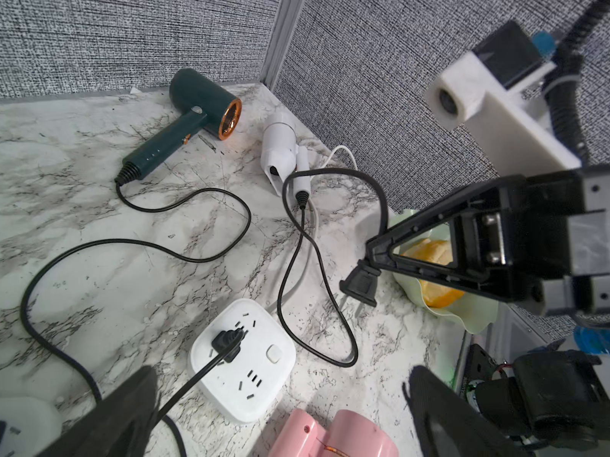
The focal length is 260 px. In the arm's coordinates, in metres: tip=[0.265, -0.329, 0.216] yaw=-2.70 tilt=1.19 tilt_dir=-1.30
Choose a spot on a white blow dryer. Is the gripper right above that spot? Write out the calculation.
White blow dryer: at (280, 158)
Where the gripper would land: (192, 425)
Error right in the picture ≈ 0.063 m
Error up in the picture ≈ 0.332 m
Picture right, in the arm's axes = (cos(yaw), sin(yaw)) = (cos(-2.70), sin(-2.70)) = (-0.904, -0.427)
Picture up, in the arm's axes = (-sin(yaw), cos(yaw)) = (0.427, -0.904)
Move = error right × picture right + error up × picture up = 0.063 × (-0.904, -0.427) + 0.332 × (0.427, -0.904) = (0.085, -0.327) m
Target = tip + move = (0.265, -0.329) + (0.085, -0.327) = (0.350, -0.656) m
Distance to move = √(0.085² + (-0.327)²) = 0.338 m
Lined up (within 0.02 m)? 0.338 ≥ 0.02, so no
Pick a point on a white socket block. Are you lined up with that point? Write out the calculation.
White socket block: at (221, 390)
Where the gripper would land: (192, 425)
Error right in the picture ≈ 0.017 m
Error up in the picture ≈ 0.024 m
Picture right, in the arm's axes = (cos(yaw), sin(yaw)) = (cos(-2.70), sin(-2.70)) = (-0.904, -0.427)
Picture up, in the arm's axes = (-sin(yaw), cos(yaw)) = (0.427, -0.904)
Move = error right × picture right + error up × picture up = 0.017 × (-0.904, -0.427) + 0.024 × (0.427, -0.904) = (-0.005, -0.029) m
Target = tip + move = (0.265, -0.329) + (-0.005, -0.029) = (0.260, -0.358) m
Distance to move = √((-0.005)² + (-0.029)²) = 0.029 m
Lined up (within 0.02 m)? 0.029 ≥ 0.02, so no
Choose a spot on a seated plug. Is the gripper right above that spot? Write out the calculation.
Seated plug: at (226, 340)
Where the gripper would land: (192, 425)
Error right in the picture ≈ 0.012 m
Error up in the picture ≈ 0.058 m
Picture right, in the arm's axes = (cos(yaw), sin(yaw)) = (cos(-2.70), sin(-2.70)) = (-0.904, -0.427)
Picture up, in the arm's axes = (-sin(yaw), cos(yaw)) = (0.427, -0.904)
Move = error right × picture right + error up × picture up = 0.012 × (-0.904, -0.427) + 0.058 × (0.427, -0.904) = (0.014, -0.058) m
Target = tip + move = (0.265, -0.329) + (0.014, -0.058) = (0.279, -0.387) m
Distance to move = √(0.014² + (-0.058)²) = 0.060 m
Lined up (within 0.02 m)? 0.060 ≥ 0.02, so no
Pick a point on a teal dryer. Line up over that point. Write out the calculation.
Teal dryer: at (197, 103)
Where the gripper would land: (192, 425)
Error right in the picture ≈ -0.084 m
Error up in the picture ≈ 0.405 m
Picture right, in the arm's axes = (cos(yaw), sin(yaw)) = (cos(-2.70), sin(-2.70)) = (-0.904, -0.427)
Picture up, in the arm's axes = (-sin(yaw), cos(yaw)) = (0.427, -0.904)
Move = error right × picture right + error up × picture up = -0.084 × (-0.904, -0.427) + 0.405 × (0.427, -0.904) = (0.249, -0.330) m
Target = tip + move = (0.265, -0.329) + (0.249, -0.330) = (0.514, -0.659) m
Distance to move = √(0.249² + (-0.330)²) = 0.413 m
Lined up already (within 0.02 m)? 0.413 ≥ 0.02, so no
